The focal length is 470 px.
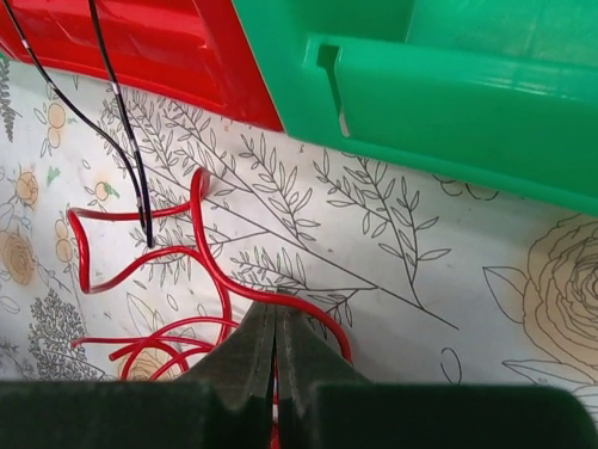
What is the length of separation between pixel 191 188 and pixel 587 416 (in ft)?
0.463

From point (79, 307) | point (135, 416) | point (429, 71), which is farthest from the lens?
point (79, 307)

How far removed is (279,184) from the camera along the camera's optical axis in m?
0.148

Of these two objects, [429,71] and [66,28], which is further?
[66,28]

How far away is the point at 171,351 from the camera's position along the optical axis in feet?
0.599

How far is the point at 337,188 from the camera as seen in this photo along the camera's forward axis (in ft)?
0.454

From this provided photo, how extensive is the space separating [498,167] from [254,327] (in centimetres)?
6.1

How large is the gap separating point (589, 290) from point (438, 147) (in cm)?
5.5

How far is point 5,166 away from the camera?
231 mm

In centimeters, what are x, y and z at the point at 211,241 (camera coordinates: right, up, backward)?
(-3.1, -0.6, -16.5)

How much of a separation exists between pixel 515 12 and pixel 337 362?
0.086m

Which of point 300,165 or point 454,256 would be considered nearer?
point 454,256

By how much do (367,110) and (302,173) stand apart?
57 mm

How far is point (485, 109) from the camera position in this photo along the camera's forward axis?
0.076m

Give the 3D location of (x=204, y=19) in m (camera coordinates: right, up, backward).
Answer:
(-0.018, 0.038, -0.089)

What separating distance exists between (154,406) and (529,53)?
10.9 cm

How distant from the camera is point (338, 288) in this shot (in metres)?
0.142

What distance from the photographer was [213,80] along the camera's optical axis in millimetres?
107

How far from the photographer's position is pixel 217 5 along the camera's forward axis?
84mm

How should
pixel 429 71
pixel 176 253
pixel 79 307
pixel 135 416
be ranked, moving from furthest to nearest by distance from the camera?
pixel 79 307
pixel 176 253
pixel 429 71
pixel 135 416

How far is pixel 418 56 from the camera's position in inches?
3.08

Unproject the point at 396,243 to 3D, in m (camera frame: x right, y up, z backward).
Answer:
(0.027, -0.005, -0.131)

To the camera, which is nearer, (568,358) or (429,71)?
(429,71)
